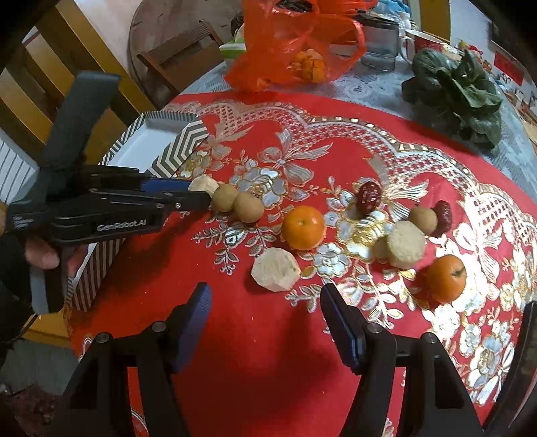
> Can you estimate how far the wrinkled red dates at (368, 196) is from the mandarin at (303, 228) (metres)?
0.060
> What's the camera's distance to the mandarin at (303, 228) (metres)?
0.138
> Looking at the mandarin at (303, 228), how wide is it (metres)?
0.032
